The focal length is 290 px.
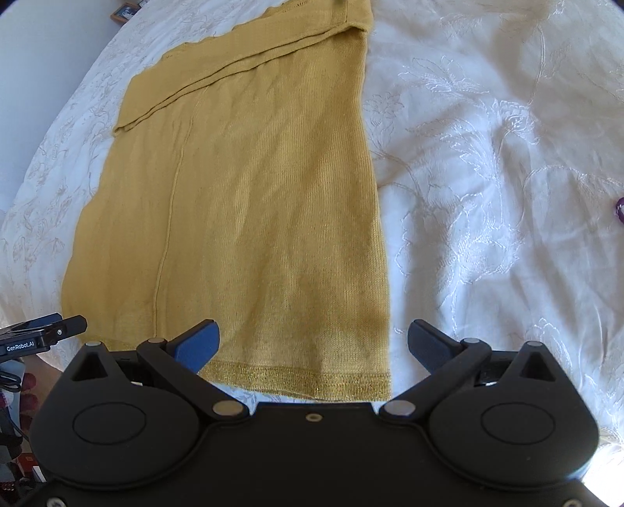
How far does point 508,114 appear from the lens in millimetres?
166

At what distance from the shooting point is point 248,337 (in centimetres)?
18.3

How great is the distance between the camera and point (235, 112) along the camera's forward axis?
0.826ft

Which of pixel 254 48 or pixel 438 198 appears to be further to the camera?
pixel 254 48

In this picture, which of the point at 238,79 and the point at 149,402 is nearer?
the point at 149,402

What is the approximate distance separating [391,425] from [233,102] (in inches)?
11.95

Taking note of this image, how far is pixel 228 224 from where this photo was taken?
0.213m

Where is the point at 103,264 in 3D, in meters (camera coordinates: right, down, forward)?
(-0.237, 0.010, 0.260)

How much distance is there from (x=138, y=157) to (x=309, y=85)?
22.9 cm

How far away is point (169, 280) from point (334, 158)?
165 mm

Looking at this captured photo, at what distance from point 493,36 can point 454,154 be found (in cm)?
17.5

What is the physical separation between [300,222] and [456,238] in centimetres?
9.9

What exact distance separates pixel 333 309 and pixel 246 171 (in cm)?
13.1

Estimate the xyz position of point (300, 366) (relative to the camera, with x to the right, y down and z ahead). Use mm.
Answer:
(-9, 67, 166)

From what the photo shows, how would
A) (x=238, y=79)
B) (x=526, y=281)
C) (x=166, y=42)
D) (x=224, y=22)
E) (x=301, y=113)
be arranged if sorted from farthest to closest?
(x=166, y=42), (x=224, y=22), (x=238, y=79), (x=301, y=113), (x=526, y=281)

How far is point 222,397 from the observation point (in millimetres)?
60

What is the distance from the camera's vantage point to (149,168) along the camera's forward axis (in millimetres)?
281

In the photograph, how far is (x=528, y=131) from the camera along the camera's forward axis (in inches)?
6.11

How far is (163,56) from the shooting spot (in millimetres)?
381

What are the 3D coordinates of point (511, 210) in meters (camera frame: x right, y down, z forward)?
(0.121, -0.028, 0.149)

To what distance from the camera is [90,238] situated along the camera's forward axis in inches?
11.19

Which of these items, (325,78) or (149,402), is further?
(325,78)

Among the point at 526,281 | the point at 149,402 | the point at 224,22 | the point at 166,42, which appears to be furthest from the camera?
the point at 166,42
